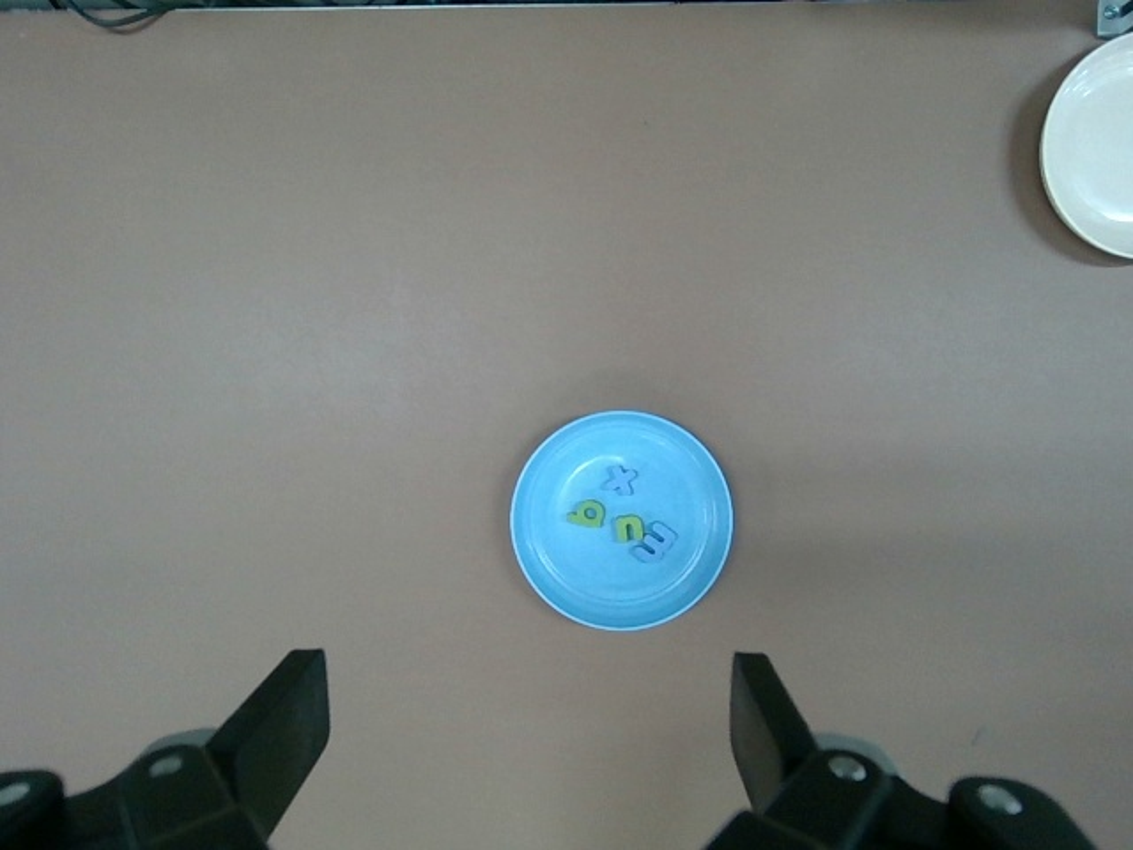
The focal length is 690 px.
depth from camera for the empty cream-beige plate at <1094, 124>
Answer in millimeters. 610 mm.
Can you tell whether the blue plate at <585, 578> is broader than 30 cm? No.
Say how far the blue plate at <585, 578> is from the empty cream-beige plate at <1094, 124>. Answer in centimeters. 61.5 cm.
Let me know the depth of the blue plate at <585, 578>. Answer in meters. 0.642 m.
